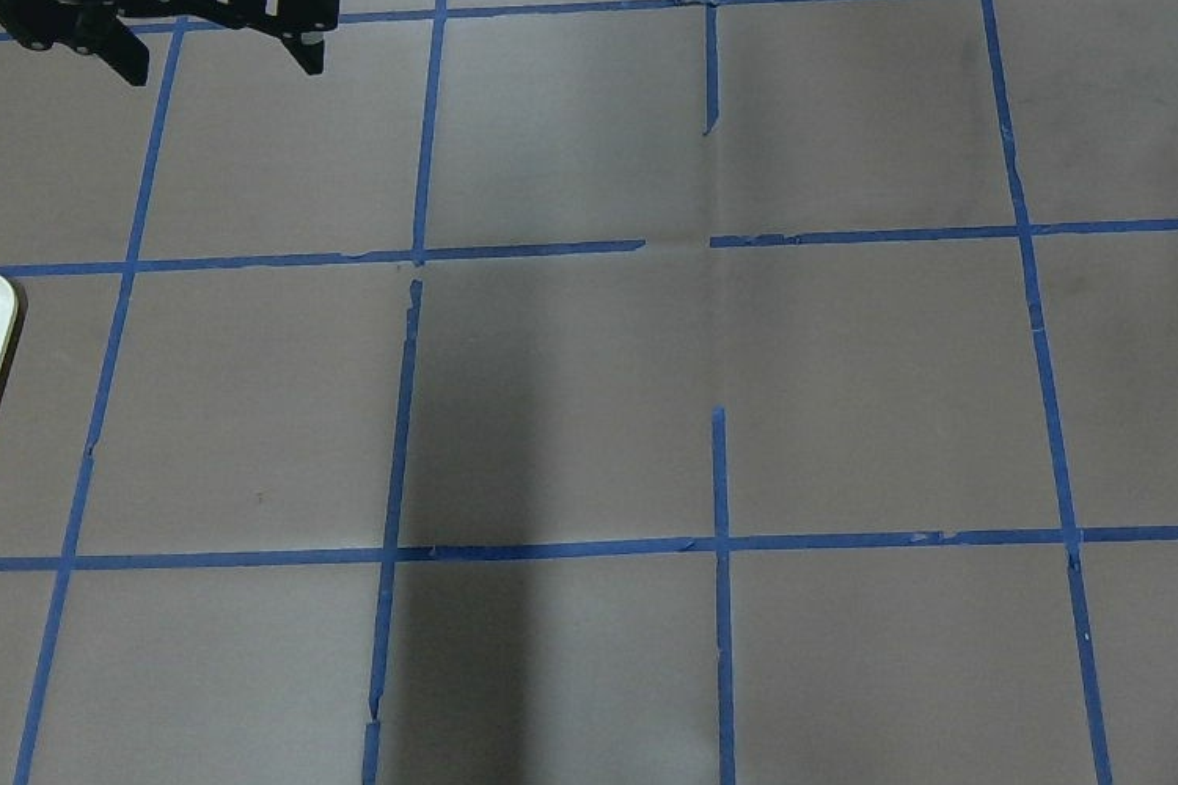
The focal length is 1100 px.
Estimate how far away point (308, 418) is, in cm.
83.9
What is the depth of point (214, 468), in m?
0.829
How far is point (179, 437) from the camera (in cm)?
83.8
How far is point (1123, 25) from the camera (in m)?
0.947
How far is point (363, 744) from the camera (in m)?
0.744
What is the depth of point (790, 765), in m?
0.720
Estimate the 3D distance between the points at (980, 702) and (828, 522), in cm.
15.4
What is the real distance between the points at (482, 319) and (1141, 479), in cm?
50.7
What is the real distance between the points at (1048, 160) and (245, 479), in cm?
67.8
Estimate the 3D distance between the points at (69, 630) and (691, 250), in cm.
53.2
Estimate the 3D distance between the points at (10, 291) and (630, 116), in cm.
52.8
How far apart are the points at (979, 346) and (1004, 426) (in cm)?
6.4
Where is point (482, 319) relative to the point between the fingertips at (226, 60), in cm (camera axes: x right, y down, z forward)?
7.4, 15.0, 30.4
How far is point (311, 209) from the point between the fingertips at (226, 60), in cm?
36.4
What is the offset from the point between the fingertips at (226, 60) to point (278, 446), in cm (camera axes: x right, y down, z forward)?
-7.5, 24.4, 27.0
